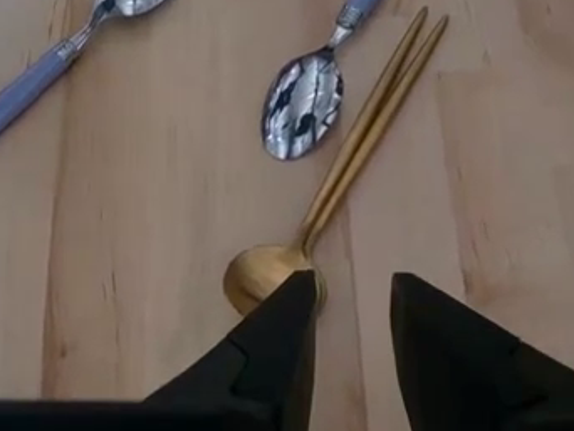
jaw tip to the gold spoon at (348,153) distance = 14.8 cm
